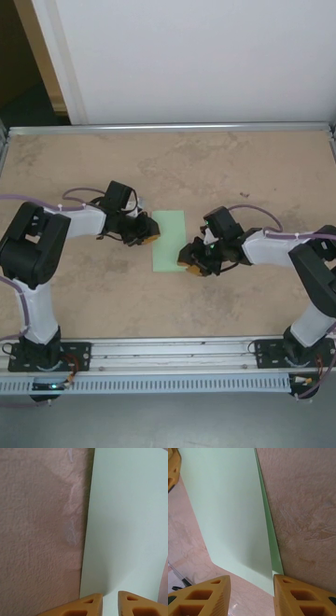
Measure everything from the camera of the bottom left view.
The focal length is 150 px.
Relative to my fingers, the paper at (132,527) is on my right.
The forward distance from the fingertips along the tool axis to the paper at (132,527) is 1.5 cm.
